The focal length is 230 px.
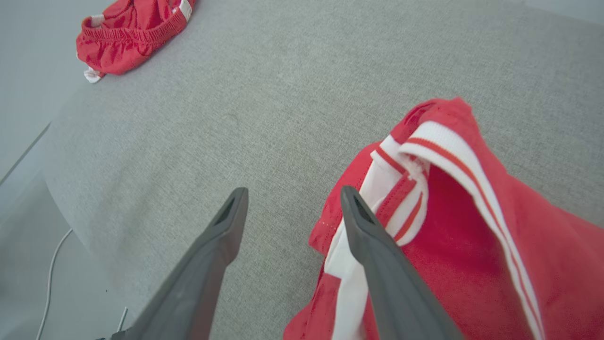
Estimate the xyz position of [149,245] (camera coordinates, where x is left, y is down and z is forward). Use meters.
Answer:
(0.146, 0.057, 0.218)

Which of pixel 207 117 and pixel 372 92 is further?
pixel 207 117

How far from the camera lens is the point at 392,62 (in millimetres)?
204

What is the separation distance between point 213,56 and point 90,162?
0.200 m

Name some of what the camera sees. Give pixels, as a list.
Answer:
- white cord [50, 274]

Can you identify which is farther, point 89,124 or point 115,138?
point 89,124

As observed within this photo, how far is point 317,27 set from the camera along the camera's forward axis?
0.793 ft

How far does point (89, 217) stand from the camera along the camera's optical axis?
10.00 inches

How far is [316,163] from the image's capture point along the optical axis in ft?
0.614

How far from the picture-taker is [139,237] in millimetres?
224

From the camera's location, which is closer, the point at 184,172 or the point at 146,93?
the point at 184,172

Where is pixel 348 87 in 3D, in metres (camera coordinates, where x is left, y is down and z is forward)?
(-0.041, -0.088, 0.204)

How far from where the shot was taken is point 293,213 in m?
0.180

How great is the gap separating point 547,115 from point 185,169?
0.985 ft

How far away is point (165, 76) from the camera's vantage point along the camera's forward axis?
27.7 cm

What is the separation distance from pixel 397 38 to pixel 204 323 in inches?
10.25

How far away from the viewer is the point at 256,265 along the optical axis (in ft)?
0.585

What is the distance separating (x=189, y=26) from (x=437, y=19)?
0.300m
